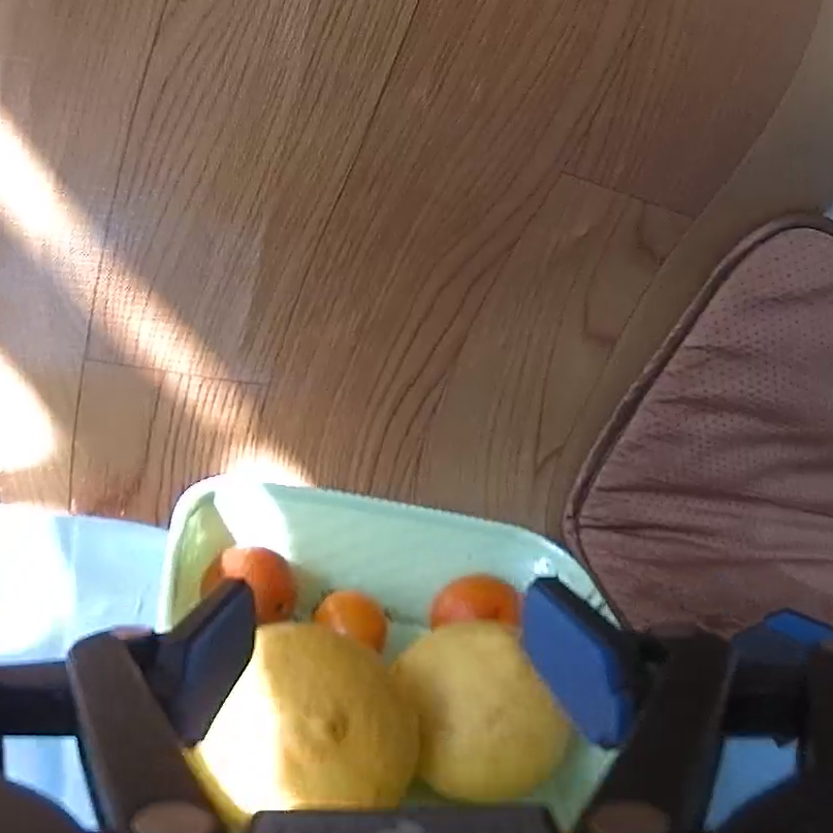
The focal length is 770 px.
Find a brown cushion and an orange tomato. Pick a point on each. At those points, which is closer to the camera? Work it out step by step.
Brown cushion: at (746, 478), depth ≈ 48.2 cm
Orange tomato: at (362, 612), depth ≈ 27.9 cm
Depths: 27.9 < 48.2
Answer: orange tomato
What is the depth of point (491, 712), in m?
0.23
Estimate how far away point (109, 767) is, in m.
0.07
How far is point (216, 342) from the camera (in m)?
0.35
